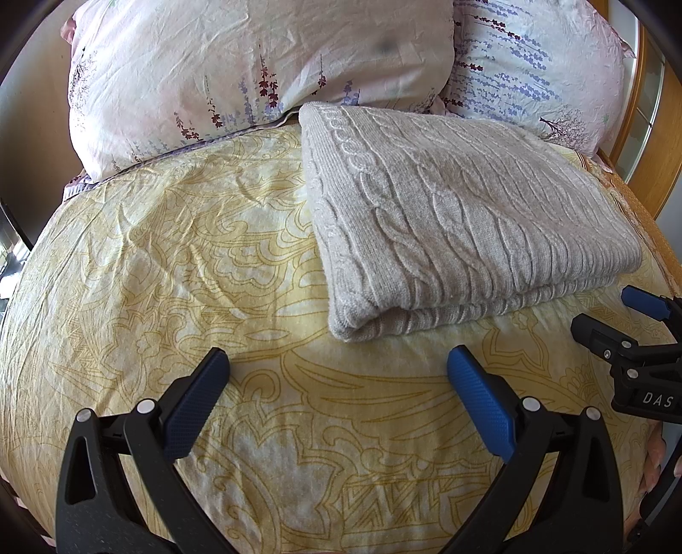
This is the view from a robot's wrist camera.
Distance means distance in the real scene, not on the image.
Operator: So how far is point x=215, y=161 from point x=223, y=117?
Robot: 5.5cm
Operator: How far into the scene is point x=539, y=131, counting from the camera?
Robot: 27.9cm
Operator: how far is it point x=225, y=228 to point x=522, y=259
Robot: 17.6cm
Operator: Give me the range from the camera to point x=225, y=228.
Robot: 16.3cm
